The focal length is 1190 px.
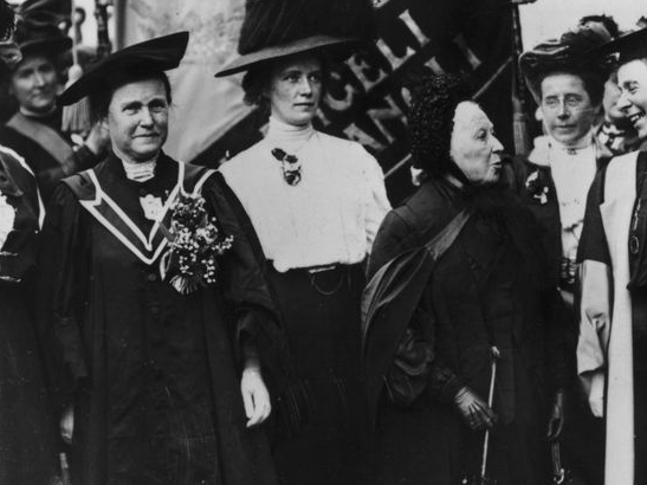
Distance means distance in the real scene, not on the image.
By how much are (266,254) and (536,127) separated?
164cm

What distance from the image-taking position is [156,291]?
19.3 ft

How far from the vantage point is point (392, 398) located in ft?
20.0

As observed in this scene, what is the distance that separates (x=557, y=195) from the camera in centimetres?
648

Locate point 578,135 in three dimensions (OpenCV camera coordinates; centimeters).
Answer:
(139, -58, 653)

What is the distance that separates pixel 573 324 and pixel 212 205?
6.60ft

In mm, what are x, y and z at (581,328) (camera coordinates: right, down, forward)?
(1365, 454, 6359)

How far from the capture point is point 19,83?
20.3 feet

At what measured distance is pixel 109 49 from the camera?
6274 millimetres

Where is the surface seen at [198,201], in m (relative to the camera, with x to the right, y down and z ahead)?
(-0.63, -0.21, 6.03)

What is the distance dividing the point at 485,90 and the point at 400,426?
6.05 feet

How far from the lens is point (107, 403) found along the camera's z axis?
5.88 metres

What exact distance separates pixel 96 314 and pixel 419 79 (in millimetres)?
2116

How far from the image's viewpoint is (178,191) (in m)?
6.05

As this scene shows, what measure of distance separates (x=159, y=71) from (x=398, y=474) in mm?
2404

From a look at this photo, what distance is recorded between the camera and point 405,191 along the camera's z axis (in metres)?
6.31

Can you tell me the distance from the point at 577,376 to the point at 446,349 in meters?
0.78

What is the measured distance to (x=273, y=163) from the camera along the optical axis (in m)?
6.27
